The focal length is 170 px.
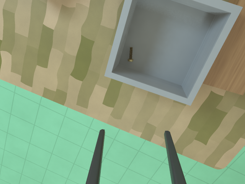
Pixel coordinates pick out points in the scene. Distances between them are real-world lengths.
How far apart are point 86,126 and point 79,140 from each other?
0.037 m

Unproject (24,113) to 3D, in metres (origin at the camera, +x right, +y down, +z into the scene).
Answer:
(-0.172, 0.037, 0.305)

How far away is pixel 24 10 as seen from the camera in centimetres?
23.7

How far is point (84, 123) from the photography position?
29.2 cm

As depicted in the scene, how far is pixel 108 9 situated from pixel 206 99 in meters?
0.180

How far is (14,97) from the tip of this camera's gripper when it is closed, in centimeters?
25.0

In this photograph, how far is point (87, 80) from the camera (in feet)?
0.856

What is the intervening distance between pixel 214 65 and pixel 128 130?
15.9cm

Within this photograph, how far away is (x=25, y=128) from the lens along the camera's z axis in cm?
31.7

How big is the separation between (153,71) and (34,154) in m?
0.282

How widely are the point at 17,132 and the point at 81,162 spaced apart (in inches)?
5.21

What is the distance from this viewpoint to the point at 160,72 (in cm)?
23.5

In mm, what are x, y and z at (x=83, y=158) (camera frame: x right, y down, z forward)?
(-72, 123, 322)

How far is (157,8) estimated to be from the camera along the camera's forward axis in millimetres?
207

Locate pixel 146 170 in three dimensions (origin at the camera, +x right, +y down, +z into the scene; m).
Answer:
(0.044, 0.140, 0.308)

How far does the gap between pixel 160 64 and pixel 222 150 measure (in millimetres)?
171

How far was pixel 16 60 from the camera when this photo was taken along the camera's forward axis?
26.8 cm

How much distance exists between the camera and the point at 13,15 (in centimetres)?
24.2

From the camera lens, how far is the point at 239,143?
0.848 ft
